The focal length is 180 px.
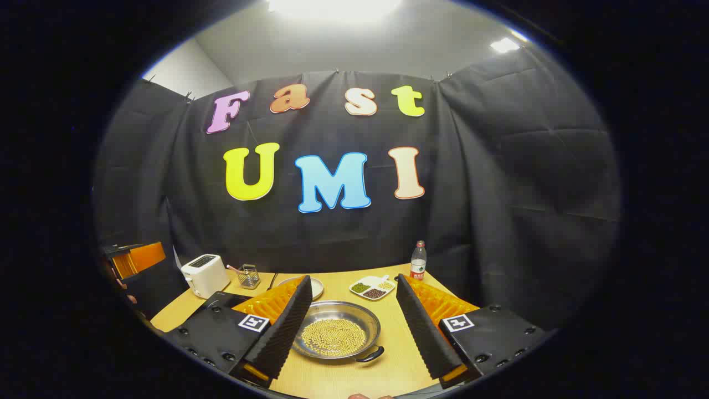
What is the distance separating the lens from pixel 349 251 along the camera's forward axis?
34.43 inches

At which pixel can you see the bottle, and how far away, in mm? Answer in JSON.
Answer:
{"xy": [418, 260], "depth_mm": 641}

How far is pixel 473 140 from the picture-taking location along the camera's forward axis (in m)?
0.760

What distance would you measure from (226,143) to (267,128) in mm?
274

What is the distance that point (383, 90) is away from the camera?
0.840m

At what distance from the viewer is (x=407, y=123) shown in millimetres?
870

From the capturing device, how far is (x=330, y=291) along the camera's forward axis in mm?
659

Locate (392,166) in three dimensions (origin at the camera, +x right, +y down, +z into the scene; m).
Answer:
(0.188, -0.217, 0.876)

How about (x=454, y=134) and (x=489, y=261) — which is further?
(x=454, y=134)

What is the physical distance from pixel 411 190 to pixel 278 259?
2.666 feet

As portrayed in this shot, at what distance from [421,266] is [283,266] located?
2.255 feet

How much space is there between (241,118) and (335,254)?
3.330 ft

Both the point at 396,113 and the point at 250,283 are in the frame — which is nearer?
the point at 250,283

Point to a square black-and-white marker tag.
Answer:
[253, 323]

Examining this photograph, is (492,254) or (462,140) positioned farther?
(462,140)

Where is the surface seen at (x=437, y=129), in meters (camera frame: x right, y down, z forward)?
(0.488, -0.502, 0.887)

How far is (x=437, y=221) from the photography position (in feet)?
2.918

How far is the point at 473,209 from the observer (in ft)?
2.606

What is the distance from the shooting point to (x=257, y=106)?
2.462ft
